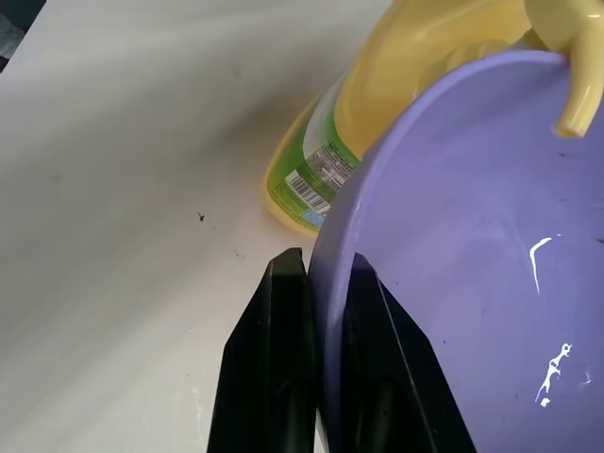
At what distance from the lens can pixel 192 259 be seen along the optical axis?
249 millimetres

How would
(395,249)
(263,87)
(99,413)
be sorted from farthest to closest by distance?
(263,87), (99,413), (395,249)

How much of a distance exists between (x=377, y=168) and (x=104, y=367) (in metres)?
0.224

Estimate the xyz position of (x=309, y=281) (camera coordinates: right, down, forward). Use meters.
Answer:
(0.003, 0.012, 0.079)

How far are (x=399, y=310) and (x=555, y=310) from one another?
0.119 metres

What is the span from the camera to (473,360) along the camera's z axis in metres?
0.136

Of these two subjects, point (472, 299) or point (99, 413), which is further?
point (99, 413)

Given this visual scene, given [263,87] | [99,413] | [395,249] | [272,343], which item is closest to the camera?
[272,343]

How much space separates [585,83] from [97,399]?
264 mm

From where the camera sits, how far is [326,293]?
0.221 feet

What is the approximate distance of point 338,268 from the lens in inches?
2.62

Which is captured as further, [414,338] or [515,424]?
[515,424]

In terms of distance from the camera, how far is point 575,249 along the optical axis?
0.485 feet

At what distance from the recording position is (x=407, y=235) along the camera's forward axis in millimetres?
123

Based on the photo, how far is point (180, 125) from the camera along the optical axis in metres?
0.265

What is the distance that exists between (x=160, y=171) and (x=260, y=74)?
114 mm

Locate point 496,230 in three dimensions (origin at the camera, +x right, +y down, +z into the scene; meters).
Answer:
(0.075, 0.002, 0.139)

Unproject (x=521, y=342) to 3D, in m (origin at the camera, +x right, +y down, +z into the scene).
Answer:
(0.088, 0.046, 0.145)

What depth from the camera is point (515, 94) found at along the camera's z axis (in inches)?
3.68

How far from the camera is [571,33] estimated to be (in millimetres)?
88

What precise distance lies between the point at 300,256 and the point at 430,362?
3.4cm

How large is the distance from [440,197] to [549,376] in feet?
0.297

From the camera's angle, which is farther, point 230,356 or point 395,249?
point 395,249
